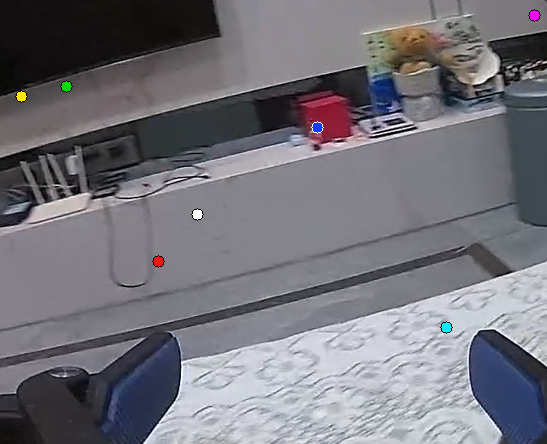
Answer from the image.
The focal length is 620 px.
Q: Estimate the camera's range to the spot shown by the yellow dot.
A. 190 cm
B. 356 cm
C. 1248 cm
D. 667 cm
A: A. 190 cm
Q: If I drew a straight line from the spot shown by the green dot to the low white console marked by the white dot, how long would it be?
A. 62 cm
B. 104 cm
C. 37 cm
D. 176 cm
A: A. 62 cm
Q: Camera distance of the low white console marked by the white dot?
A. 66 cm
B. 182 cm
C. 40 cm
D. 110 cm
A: B. 182 cm
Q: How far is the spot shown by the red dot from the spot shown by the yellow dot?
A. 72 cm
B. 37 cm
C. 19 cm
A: A. 72 cm
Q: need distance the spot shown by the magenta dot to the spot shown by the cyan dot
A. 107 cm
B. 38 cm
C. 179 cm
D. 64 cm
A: C. 179 cm
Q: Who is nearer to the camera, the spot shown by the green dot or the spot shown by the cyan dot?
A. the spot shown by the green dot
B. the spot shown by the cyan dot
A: B. the spot shown by the cyan dot
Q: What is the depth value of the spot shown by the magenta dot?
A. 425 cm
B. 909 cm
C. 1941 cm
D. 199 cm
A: D. 199 cm
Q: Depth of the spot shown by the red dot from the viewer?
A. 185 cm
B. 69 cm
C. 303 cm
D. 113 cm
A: A. 185 cm
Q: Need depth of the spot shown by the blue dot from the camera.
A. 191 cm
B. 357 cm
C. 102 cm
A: A. 191 cm
